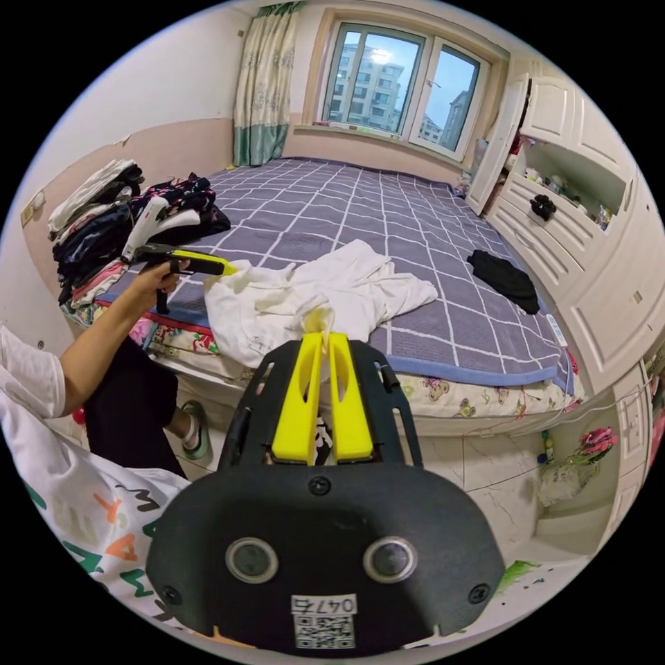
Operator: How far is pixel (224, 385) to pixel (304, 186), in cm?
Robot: roughly 179.6 centimetres
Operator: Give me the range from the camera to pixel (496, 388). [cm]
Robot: About 61.0 centimetres from the camera.
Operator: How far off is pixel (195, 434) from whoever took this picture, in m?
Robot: Looks like 0.814 metres.
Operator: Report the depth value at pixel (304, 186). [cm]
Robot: Maybe 146.6 centimetres.
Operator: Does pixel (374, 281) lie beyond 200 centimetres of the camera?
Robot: Nope
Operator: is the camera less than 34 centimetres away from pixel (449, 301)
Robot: Nope
